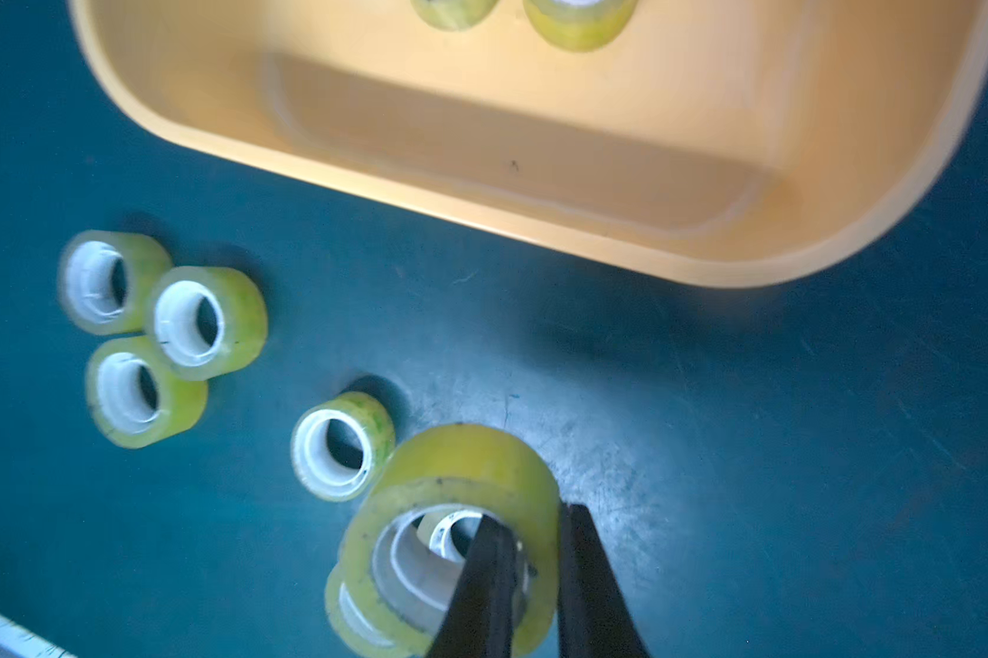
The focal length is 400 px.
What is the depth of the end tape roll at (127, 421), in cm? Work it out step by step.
True span ≈ 4.6 cm
Edge pixels: (105, 435), (167, 360)
Span in the image = √((167 - 105)² + (435 - 360)²) = 97 px
Depth = focal length · true span / span in the image = 400 · 4.6 / 97 = 19.0 cm
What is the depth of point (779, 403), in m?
0.154
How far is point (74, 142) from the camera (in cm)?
19.3
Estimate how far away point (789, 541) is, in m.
0.156
